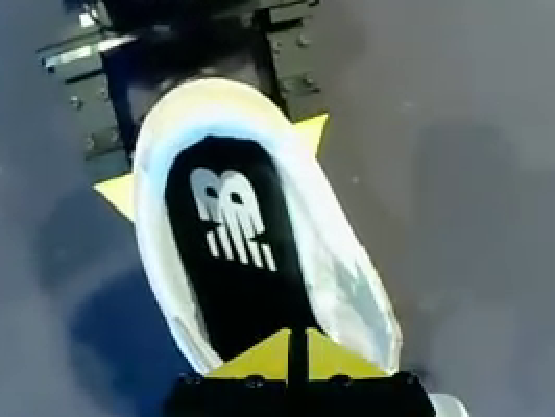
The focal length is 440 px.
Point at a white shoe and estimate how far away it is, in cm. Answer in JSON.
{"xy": [251, 247], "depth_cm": 21.6}
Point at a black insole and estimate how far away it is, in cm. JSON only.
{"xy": [222, 190], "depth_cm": 21.2}
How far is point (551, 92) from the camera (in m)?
0.306
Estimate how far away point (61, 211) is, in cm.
23.5
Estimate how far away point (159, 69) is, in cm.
24.9
